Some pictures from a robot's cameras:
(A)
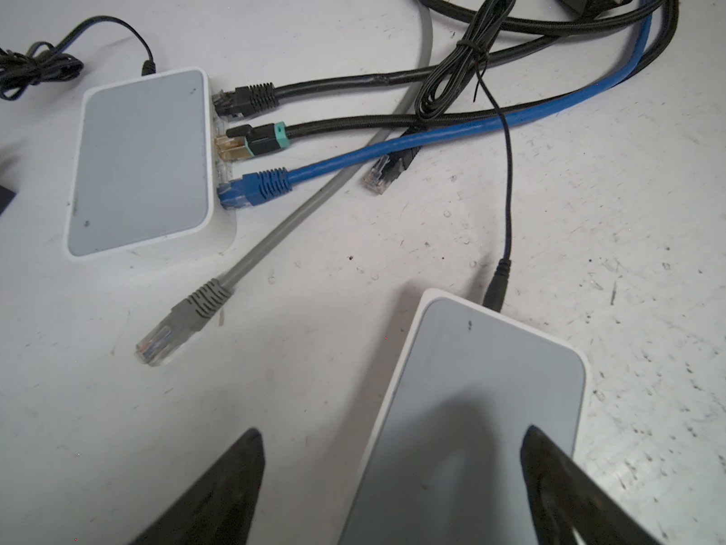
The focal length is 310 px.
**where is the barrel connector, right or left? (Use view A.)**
right

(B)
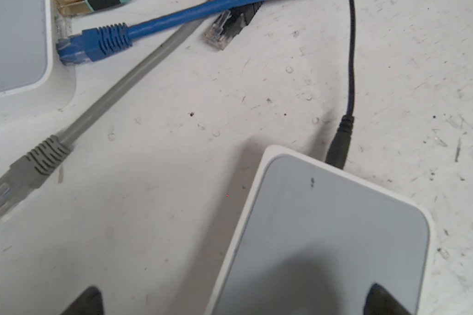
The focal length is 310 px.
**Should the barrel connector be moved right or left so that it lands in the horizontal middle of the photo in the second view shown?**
left

